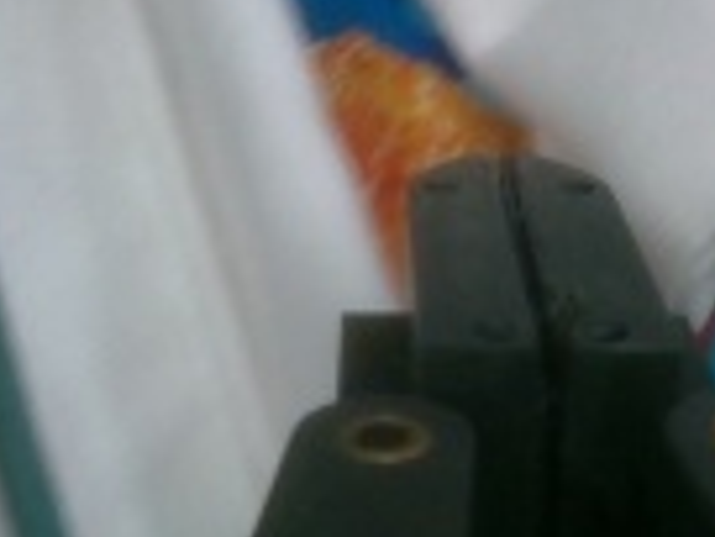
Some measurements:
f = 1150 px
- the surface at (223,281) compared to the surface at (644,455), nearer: The surface at (644,455)
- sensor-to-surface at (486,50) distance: 154 mm
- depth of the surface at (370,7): 167 mm
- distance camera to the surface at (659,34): 145 mm
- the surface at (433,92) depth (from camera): 159 mm
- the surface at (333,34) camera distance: 167 mm
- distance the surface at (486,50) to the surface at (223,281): 48 mm
